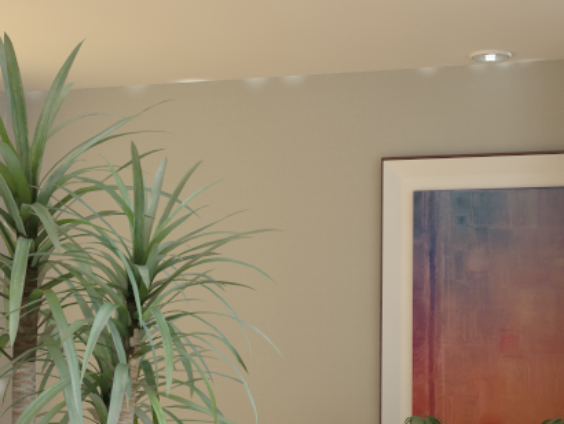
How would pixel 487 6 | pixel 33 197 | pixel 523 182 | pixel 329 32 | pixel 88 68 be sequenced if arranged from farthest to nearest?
pixel 88 68
pixel 523 182
pixel 329 32
pixel 487 6
pixel 33 197

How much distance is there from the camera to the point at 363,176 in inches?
279

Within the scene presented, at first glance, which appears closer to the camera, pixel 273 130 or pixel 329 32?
pixel 329 32

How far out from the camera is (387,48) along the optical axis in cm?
659

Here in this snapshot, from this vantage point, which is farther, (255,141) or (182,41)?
(255,141)

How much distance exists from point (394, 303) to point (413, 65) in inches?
53.8

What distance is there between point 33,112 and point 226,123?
135 cm

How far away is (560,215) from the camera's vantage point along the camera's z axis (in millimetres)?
6605

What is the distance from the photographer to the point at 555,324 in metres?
6.55

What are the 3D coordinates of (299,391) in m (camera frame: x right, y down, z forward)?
(0.10, 1.05, 7.07)

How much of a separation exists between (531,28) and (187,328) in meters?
2.76

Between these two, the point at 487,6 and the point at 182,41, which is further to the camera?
the point at 182,41

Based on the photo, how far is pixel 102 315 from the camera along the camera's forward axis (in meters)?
2.07

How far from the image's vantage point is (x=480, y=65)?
272 inches

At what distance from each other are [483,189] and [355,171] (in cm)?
78

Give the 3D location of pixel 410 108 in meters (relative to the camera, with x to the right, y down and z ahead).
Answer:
(0.75, -0.60, 7.02)

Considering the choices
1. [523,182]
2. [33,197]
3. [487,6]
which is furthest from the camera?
[523,182]

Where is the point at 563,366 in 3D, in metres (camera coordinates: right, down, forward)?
(1.53, 0.84, 6.51)

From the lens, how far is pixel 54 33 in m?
6.42

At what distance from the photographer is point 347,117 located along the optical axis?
715cm

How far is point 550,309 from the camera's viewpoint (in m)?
6.57

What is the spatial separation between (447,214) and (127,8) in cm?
215

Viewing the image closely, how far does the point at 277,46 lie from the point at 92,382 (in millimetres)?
4290
